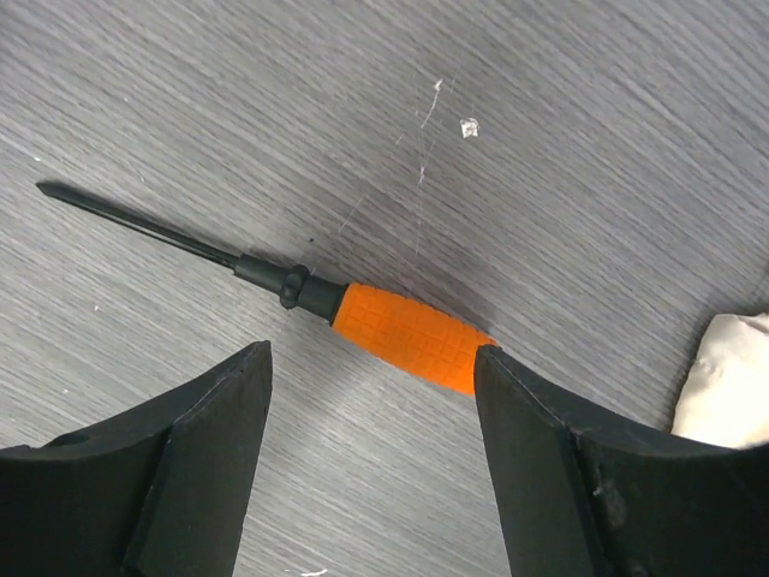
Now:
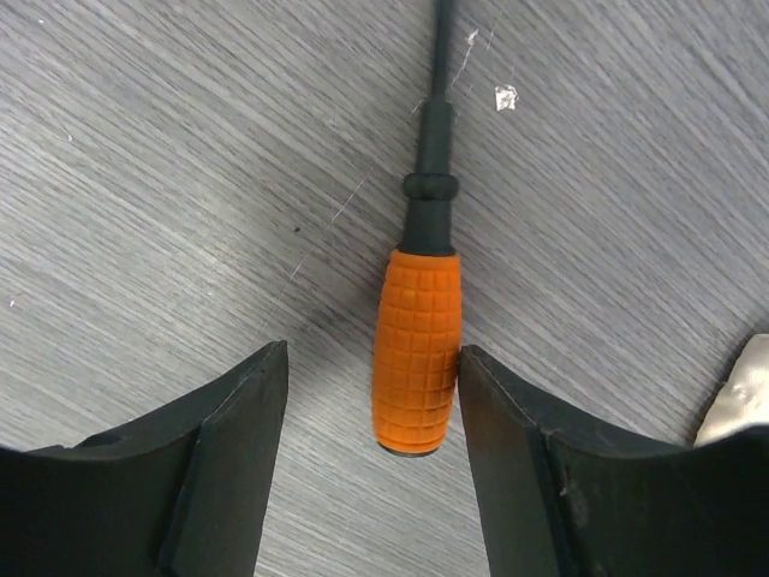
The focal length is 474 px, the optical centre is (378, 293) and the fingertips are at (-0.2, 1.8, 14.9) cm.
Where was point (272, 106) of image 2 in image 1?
[289, 146]
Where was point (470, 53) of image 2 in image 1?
[438, 96]
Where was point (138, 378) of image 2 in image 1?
[189, 367]
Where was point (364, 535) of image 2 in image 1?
[380, 511]
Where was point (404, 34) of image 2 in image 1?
[385, 86]
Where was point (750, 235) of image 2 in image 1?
[695, 226]
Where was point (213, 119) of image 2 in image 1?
[245, 159]
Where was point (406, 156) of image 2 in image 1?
[394, 178]
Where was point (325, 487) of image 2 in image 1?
[344, 464]
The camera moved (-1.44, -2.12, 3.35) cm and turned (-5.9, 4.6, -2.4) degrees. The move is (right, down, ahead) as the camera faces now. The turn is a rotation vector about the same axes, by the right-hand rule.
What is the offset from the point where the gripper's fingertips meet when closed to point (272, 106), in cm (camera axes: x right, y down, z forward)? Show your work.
In image 1: (289, 146)
Lens distortion: small, but the parallax is too slight for a reliable depth
Depth: about 13.3 cm
Right of the camera = (x - centre x) * depth / focal length = (272 - 378) * 13.3 / 474 = -3.0 cm
Down from the camera = (y - centre y) * depth / focal length = (106 - 293) * 13.3 / 474 = -5.2 cm
Offset = (right, down, depth) - fingertips = (-3.0, -5.2, 13.3) - (-0.2, 1.8, 14.9) = (-2.8, -7.0, -1.6) cm
If I closed now, would that point be between the fingertips? no
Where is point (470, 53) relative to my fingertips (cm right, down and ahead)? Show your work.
In image 1: (438, 96)
Lens distortion: small
Corrected for the turn = (438, 96) rotated by (5.9, -4.6, 2.4) degrees = (411, 40)
Parallax in x = 411 - 470 = -59 px
Pixels from centre = 411 - 378 = 33 px
Depth = (focal length * move right - pixels from centre * move ahead) / parallax = (474 * (-1.44) - 33 * 3.35) / (-59) = (-682.56 - 110.55) / (-59) = -793.11 / (-59) = 13.4 cm
Right of the camera = (x - centre x) * depth / focal length = (470 - 378) * 13.4 / 474 = 2.6 cm
Down from the camera = (y - centre y) * depth / focal length = (53 - 293) * 13.4 / 474 = -6.8 cm
Offset = (right, down, depth) - fingertips = (2.6, -6.8, 13.4) - (-0.2, 1.8, 14.9) = (2.8, -8.6, -1.5) cm
If I closed now, would that point be between the fingertips? no
